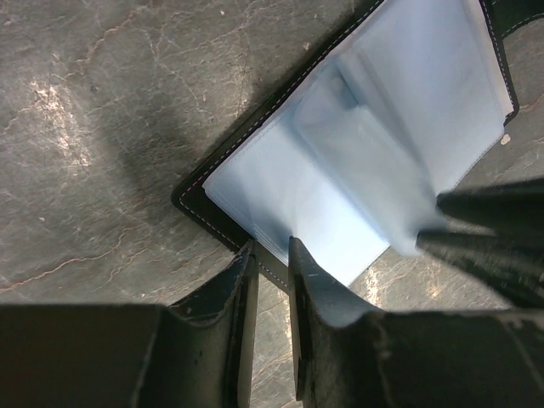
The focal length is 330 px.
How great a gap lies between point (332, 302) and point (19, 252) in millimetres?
114

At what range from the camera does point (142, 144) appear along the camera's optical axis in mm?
120

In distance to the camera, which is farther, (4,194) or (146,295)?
(146,295)

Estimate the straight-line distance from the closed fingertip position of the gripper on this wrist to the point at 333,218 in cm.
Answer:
3.2

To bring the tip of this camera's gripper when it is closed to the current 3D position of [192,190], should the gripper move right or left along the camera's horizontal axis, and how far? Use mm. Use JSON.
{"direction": "left", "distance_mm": 31}

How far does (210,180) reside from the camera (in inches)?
5.08

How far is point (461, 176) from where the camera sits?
17.3 cm

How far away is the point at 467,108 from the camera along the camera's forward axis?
158 mm

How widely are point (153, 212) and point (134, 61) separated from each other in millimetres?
55

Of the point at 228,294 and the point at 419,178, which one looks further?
the point at 419,178

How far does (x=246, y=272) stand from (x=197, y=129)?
5.8cm

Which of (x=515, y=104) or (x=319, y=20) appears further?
(x=515, y=104)

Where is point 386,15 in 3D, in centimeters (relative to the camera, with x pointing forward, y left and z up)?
(12.7, -4.2, 7.3)

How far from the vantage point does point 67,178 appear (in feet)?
0.380

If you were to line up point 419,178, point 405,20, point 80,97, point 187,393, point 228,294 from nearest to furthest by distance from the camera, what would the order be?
point 187,393 < point 228,294 < point 80,97 < point 405,20 < point 419,178

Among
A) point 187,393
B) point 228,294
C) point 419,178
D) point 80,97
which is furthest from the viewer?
point 419,178

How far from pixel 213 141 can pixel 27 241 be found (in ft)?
0.251

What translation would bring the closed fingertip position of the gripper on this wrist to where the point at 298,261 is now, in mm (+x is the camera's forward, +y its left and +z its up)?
(-36, -9, 0)

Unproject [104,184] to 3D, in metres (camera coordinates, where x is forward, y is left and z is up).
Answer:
(0.121, 0.063, 0.008)

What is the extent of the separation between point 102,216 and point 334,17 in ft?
0.384

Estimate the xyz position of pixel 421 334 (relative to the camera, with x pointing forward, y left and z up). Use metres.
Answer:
(0.032, -0.014, -0.012)

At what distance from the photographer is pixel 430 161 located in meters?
0.162

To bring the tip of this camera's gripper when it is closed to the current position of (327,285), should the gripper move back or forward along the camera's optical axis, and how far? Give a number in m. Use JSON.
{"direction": "back", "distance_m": 0.057}

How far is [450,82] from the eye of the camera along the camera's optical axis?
14.8 centimetres

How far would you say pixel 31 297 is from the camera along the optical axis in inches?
4.99

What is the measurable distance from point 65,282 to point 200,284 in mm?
53

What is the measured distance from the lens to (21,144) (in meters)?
0.107
